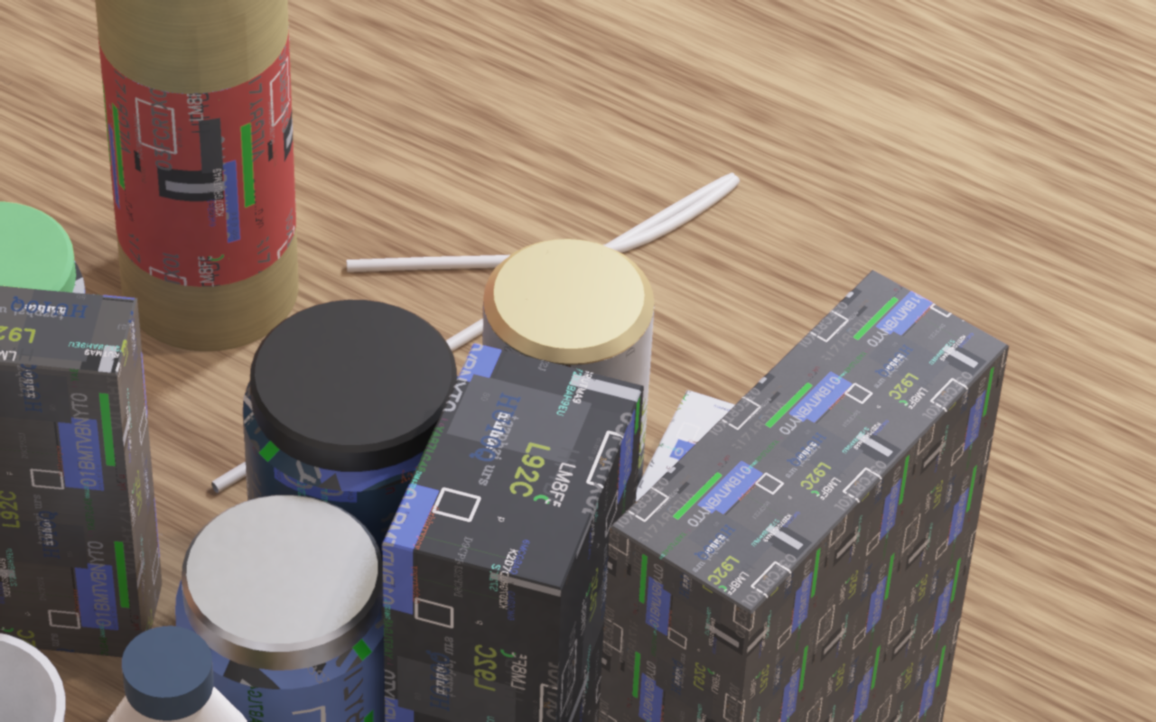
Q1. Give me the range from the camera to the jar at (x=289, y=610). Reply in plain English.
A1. Maybe 1.28 m.

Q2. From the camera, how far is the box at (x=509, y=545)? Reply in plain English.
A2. Maybe 1.24 m.

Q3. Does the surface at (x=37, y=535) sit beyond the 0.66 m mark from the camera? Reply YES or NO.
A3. YES

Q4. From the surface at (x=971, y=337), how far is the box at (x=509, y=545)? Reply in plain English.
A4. Roughly 0.18 m in a straight line.

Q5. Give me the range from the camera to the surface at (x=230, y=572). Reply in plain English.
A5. 1.29 m from the camera.

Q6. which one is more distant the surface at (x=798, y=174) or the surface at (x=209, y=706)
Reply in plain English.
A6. The surface at (x=798, y=174) sits farther back.

